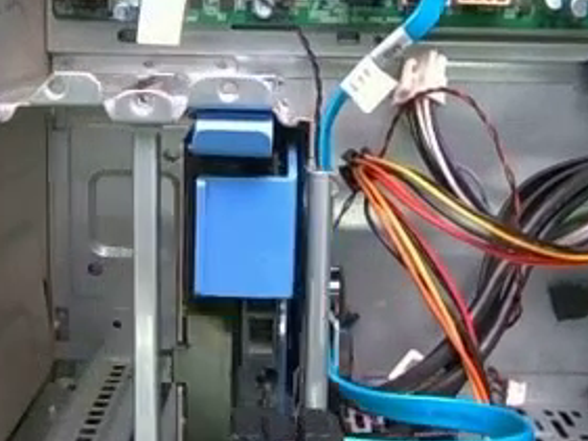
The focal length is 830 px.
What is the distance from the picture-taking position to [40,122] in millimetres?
314

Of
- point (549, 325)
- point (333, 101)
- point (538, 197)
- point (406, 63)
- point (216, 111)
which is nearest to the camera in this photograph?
point (216, 111)

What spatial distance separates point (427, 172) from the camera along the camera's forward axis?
1.064ft

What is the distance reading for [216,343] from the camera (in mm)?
188

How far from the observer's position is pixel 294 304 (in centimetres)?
19.1

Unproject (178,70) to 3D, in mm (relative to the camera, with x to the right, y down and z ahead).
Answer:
(-45, -59, 318)

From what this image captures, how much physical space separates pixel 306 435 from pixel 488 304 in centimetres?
14.1

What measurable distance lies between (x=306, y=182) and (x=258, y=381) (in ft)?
0.151

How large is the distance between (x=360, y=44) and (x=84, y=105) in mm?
168

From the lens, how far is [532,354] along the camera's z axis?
0.353 m

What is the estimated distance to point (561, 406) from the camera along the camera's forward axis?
352mm

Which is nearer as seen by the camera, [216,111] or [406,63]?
[216,111]

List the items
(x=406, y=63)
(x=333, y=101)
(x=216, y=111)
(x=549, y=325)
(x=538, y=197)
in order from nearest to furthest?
(x=216, y=111) < (x=333, y=101) < (x=538, y=197) < (x=406, y=63) < (x=549, y=325)

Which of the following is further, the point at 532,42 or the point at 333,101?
the point at 532,42

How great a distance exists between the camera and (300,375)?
7.78 inches

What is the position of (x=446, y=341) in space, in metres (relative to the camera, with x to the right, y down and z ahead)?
(0.048, 0.038, 0.274)

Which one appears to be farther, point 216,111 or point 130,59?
point 130,59

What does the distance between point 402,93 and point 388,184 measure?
5.3cm

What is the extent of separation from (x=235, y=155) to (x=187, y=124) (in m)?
0.013

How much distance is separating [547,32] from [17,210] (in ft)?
0.674

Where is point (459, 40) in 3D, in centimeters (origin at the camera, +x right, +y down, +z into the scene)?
(6.3, -6.9, 31.6)

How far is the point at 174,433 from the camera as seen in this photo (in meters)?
0.195

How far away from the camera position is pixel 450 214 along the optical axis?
261mm
